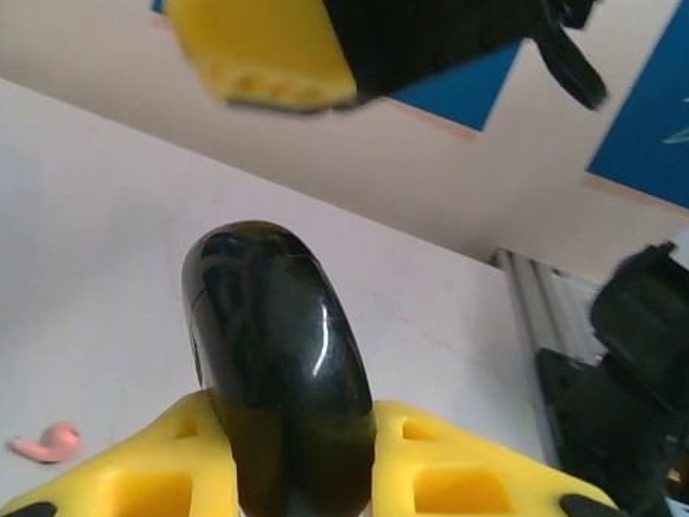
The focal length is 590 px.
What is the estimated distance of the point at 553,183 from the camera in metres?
0.70

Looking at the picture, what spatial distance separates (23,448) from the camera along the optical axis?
0.28 m

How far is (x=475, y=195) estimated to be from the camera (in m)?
0.72

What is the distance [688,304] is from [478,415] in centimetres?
15.7

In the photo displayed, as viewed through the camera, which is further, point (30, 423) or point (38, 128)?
point (38, 128)

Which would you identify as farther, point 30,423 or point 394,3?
point 30,423

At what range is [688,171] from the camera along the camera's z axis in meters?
0.67

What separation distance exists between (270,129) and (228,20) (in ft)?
1.94

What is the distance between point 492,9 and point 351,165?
1.839 feet

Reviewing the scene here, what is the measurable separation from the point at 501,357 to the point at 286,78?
427 millimetres

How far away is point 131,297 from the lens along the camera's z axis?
417mm

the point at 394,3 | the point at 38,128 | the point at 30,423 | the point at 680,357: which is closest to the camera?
the point at 394,3

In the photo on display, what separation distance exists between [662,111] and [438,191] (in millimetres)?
252

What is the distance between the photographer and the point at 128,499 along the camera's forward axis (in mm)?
69

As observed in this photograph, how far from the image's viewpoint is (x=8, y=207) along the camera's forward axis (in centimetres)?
45.6

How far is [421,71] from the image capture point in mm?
178

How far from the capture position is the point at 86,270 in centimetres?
42.3

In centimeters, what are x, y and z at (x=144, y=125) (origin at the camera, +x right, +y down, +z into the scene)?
(-25.7, -17.1, 72.9)

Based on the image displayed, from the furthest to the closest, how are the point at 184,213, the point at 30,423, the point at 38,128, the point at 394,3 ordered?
1. the point at 38,128
2. the point at 184,213
3. the point at 30,423
4. the point at 394,3

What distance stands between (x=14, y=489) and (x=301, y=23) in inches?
9.95

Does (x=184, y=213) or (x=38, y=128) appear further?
(x=38, y=128)

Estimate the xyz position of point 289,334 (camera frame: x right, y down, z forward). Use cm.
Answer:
(-0.7, 0.9, 7.4)

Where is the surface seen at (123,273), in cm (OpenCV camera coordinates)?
(-16.7, 1.1, 43.6)
